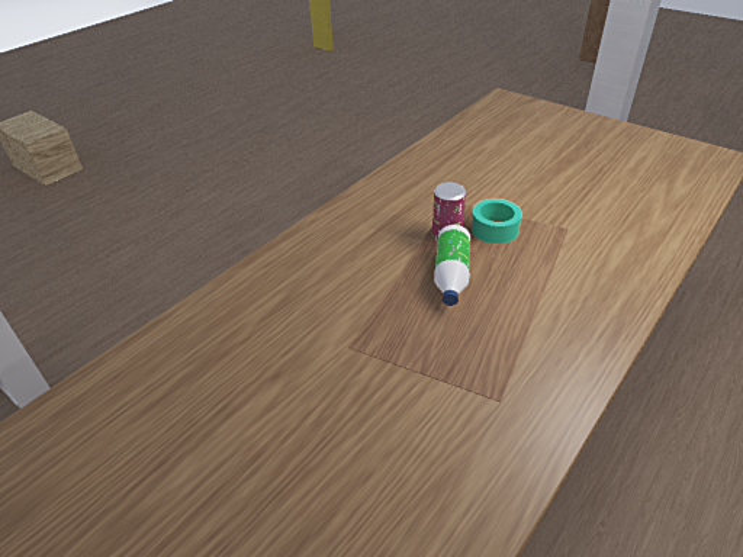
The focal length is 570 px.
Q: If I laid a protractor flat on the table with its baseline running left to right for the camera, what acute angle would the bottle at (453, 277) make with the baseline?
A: 82°
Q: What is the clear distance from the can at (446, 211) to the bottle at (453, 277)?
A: 16 millimetres
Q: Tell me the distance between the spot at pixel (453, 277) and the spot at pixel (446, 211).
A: 176 millimetres
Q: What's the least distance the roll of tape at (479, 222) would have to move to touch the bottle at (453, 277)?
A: 49 millimetres
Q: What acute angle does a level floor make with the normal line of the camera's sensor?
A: 41°
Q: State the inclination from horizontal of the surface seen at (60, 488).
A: 0°
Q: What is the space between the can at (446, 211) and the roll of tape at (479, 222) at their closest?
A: 26 millimetres
